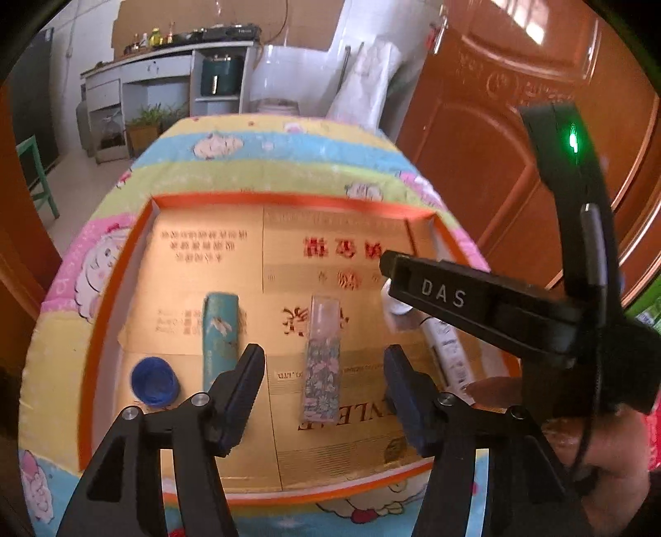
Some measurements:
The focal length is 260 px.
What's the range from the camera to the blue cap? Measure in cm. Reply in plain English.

I'd estimate 11.5 cm.

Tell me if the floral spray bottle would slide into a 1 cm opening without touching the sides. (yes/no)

no

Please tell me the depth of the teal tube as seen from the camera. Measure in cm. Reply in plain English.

Looks like 14.4 cm.

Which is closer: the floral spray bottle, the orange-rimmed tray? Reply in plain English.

That's the floral spray bottle.

